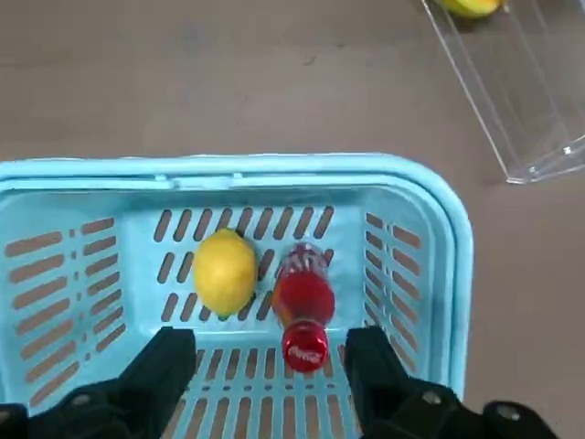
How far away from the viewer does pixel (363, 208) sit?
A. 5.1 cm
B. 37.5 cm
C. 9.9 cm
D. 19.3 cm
B
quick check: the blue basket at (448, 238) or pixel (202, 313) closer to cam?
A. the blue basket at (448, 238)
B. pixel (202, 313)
A
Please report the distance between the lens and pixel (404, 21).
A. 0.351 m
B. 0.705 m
A
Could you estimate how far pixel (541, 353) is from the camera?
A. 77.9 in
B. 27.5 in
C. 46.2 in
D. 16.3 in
D
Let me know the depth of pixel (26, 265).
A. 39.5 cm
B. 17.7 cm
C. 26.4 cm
C
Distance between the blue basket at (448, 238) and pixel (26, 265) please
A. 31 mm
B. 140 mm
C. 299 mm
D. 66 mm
C
